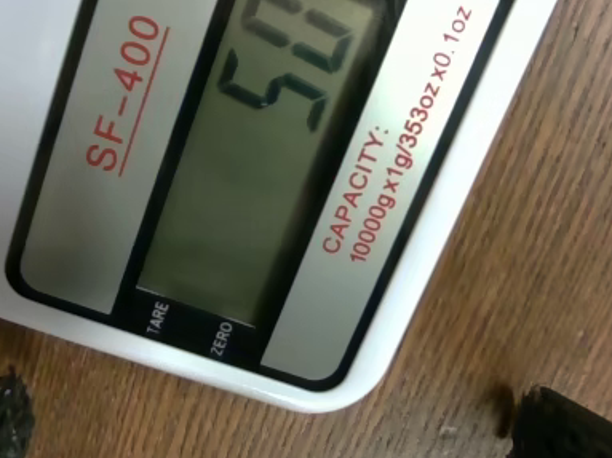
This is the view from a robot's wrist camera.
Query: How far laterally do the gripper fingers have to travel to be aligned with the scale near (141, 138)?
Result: 2 cm to the left or so.
